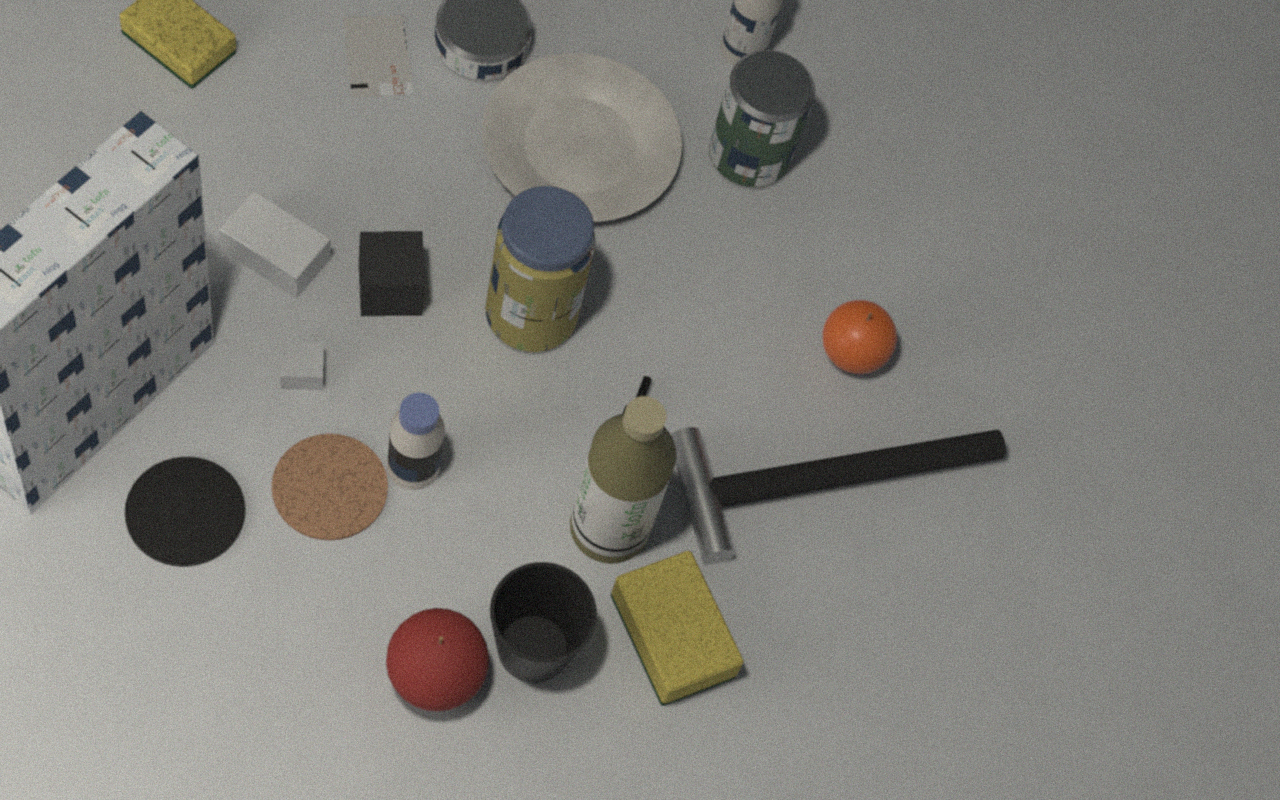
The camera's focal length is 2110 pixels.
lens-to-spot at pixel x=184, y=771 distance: 156 centimeters
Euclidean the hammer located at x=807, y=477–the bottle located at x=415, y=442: 32 centimeters
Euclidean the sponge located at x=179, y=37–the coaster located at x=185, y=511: 43 centimeters
